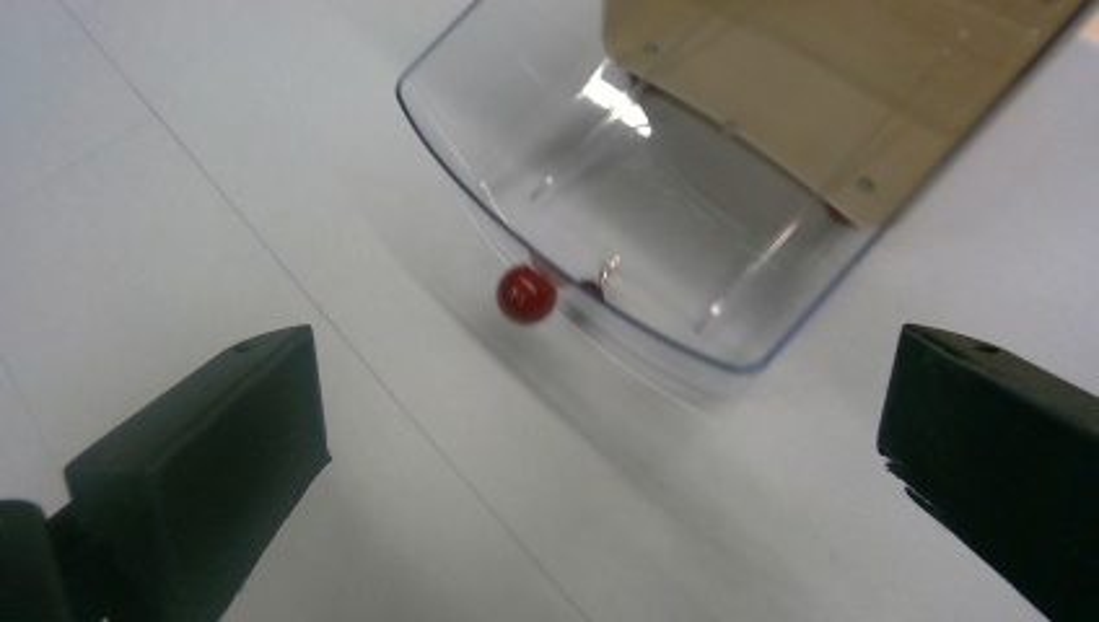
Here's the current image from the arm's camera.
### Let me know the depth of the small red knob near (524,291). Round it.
I'd say 15 centimetres.

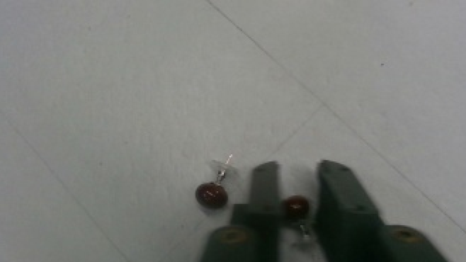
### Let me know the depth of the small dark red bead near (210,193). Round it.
I'd say 11 centimetres.

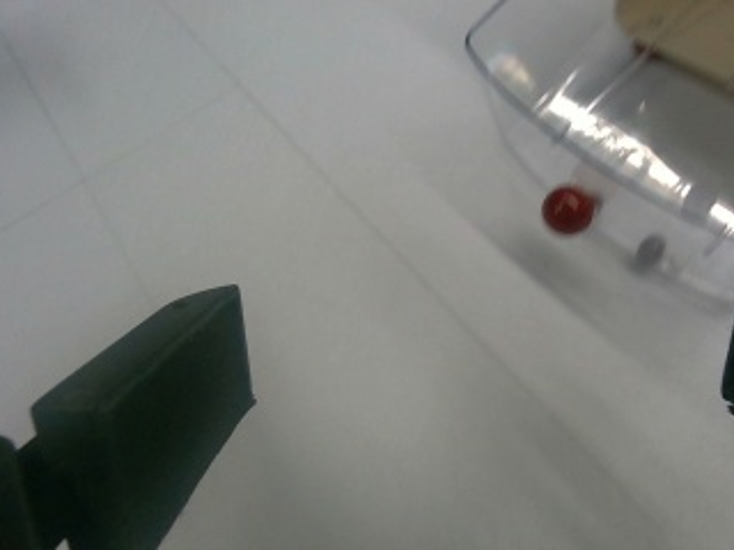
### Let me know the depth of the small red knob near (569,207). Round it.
I'd say 16 centimetres.

